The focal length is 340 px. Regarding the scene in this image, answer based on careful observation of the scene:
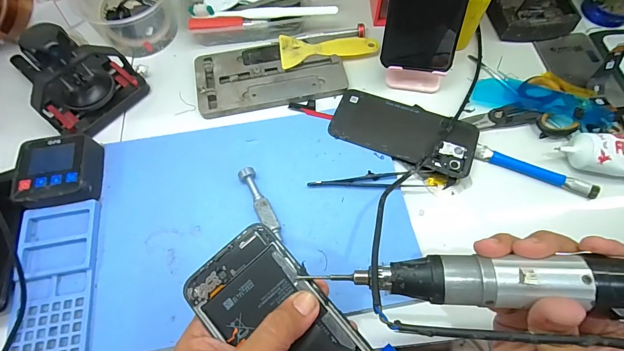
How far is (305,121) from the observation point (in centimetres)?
39.9

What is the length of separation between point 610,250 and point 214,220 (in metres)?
0.312

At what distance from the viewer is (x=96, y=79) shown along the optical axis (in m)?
0.379

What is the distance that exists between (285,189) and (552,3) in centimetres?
45.1

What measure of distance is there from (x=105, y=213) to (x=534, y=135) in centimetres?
47.6

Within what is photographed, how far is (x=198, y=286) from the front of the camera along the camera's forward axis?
0.237 m

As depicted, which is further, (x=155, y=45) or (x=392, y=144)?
(x=155, y=45)

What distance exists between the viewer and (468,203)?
364 mm

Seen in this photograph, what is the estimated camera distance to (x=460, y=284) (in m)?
0.206

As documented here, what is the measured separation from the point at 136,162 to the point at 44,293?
0.488 feet

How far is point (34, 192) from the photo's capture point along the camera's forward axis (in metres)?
0.330

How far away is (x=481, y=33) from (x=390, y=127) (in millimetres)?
199

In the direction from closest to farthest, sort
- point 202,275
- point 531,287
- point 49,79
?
point 531,287
point 202,275
point 49,79

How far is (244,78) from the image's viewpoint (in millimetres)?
415

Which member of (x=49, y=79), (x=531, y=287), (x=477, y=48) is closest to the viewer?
(x=531, y=287)

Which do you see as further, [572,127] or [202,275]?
[572,127]

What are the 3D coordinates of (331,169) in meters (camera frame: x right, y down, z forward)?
(0.022, -0.006, 0.370)

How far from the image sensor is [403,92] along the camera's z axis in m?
0.415

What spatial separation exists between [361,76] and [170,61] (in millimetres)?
250

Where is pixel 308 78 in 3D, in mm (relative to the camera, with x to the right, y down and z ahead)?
(-5, -118, 416)

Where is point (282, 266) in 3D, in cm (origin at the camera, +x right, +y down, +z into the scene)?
(-2.0, 6.3, 23.7)

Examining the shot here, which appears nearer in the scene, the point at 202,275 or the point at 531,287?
the point at 531,287

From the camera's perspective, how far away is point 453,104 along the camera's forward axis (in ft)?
1.311
